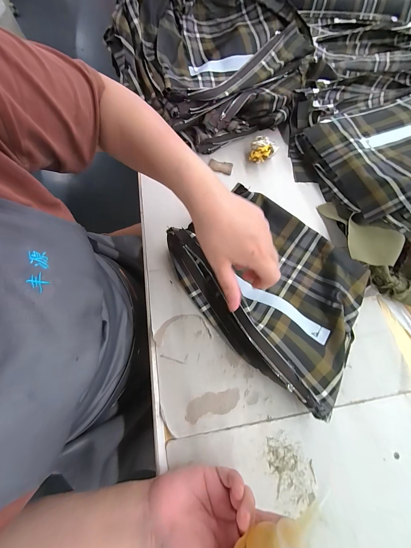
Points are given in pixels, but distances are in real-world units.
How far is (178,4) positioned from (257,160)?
0.313m

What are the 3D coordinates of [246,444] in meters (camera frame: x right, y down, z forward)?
(0.051, 0.218, 0.293)

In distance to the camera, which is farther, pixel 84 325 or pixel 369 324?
pixel 369 324

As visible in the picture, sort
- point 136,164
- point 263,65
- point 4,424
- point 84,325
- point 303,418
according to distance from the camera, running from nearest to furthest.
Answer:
point 4,424
point 84,325
point 136,164
point 303,418
point 263,65

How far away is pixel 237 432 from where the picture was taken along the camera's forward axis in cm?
29.5

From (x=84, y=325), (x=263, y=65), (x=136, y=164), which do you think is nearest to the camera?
(x=84, y=325)

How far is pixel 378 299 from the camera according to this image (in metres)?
0.372

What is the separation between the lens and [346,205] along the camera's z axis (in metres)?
0.405

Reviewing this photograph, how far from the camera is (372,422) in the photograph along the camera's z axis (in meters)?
0.315

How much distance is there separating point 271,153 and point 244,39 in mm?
238

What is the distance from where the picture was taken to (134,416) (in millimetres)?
382

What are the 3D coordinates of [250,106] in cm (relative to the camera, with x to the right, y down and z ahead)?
(8.7, -32.4, 40.6)

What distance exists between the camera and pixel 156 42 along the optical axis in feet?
1.187

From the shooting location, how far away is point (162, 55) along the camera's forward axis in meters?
0.356

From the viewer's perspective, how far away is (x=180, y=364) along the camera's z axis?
31.6cm

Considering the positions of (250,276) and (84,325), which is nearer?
(84,325)

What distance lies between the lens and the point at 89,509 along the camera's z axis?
0.812ft

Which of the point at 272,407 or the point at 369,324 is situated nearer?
the point at 272,407

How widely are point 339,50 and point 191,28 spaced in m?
0.434

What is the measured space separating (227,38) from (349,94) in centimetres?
29.1

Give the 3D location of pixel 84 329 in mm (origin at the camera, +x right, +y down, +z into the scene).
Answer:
(-128, 57, 227)

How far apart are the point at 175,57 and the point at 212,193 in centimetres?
38.6

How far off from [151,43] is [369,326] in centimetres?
60.6
